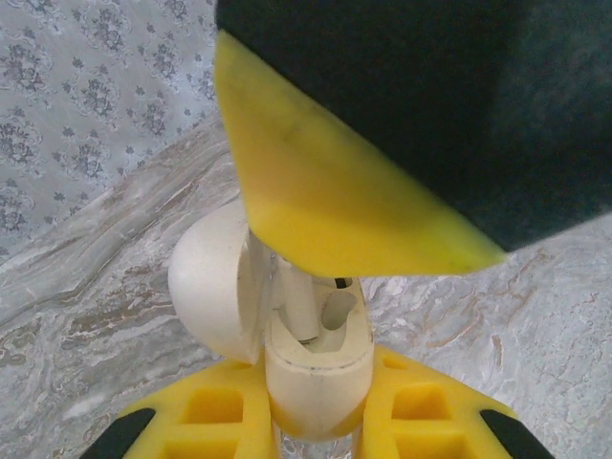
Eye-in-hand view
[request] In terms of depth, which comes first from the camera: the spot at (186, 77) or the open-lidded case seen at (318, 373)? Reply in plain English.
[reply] Looks like the open-lidded case seen at (318, 373).
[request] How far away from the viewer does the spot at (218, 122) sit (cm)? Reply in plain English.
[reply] The spot at (218, 122) sits about 60.0 cm away.
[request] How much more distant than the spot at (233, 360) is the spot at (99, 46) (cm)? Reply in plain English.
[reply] Around 40.4 cm, I think.
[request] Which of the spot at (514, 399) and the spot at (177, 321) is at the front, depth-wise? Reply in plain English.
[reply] I'd say the spot at (514, 399).
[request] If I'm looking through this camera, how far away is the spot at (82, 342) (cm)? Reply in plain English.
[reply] I'd say 34.1 cm.
